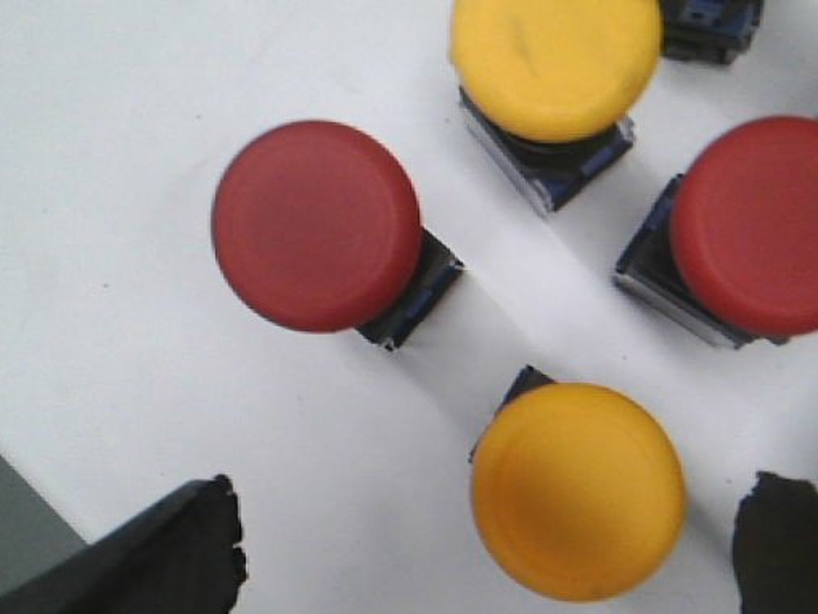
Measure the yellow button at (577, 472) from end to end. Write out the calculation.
Actual span: about 3.8 cm
Opposite edges: (577, 384), (577, 600)
Apparent span = 600 - 384 = 216 px
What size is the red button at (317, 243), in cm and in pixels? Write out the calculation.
Actual span: about 3.8 cm
Opposite edges: (317, 121), (317, 330)
Apparent span = 330 - 121 = 209 px
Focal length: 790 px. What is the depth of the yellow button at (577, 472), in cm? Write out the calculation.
Depth = focal length * actual span / apparent span = 790 * 3.8 / 216 = 13.9 cm
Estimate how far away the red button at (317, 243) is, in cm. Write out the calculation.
Depth = focal length * actual span / apparent span = 790 * 3.8 / 209 = 14.4 cm
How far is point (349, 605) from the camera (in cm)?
21.3
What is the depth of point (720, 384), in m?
0.211
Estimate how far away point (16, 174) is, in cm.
22.0
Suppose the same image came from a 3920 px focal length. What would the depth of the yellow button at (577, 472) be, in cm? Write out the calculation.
Depth = focal length * actual span / apparent span = 3920 * 3.8 / 216 = 69.0 cm
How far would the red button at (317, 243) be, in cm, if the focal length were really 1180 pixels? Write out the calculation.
Depth = focal length * actual span / apparent span = 1180 * 3.8 / 209 = 21.5 cm
